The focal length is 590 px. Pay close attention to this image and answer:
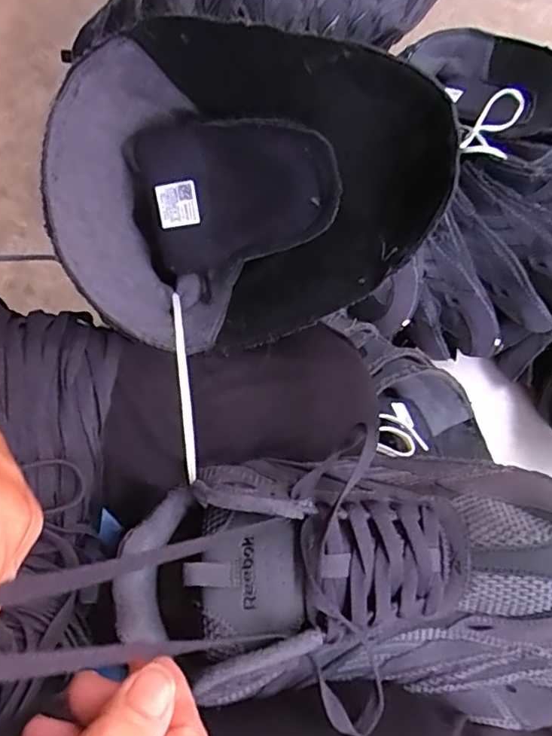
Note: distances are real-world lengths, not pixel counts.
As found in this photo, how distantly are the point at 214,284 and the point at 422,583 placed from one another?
21.6cm

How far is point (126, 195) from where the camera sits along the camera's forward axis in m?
0.409

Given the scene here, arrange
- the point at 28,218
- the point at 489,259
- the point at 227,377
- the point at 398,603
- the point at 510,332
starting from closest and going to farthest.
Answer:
the point at 398,603, the point at 227,377, the point at 489,259, the point at 510,332, the point at 28,218

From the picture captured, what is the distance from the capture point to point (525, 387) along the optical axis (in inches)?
30.98

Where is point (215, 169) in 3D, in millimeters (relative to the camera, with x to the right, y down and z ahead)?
(-37, -120, 354)

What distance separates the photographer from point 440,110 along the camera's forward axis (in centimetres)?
26.0

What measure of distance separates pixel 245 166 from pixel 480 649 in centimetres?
29.6

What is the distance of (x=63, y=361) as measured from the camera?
0.329 meters

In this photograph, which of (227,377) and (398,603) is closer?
(398,603)

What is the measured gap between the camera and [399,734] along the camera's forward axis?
292 millimetres

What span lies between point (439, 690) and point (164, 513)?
19.6cm

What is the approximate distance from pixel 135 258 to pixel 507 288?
1.465 feet

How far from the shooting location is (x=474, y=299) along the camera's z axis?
2.280ft

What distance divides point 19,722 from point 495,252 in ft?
2.064

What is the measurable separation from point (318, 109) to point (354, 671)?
29.5 cm

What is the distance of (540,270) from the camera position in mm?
660

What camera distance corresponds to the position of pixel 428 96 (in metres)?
0.259

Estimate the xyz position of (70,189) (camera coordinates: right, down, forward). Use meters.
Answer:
(-0.126, -0.109, 0.356)

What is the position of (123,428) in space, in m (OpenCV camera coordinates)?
(-0.086, 0.034, 0.331)

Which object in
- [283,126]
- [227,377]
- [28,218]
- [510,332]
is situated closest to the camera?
[283,126]

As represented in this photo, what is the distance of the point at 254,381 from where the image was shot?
0.351 m

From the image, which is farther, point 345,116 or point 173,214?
point 173,214
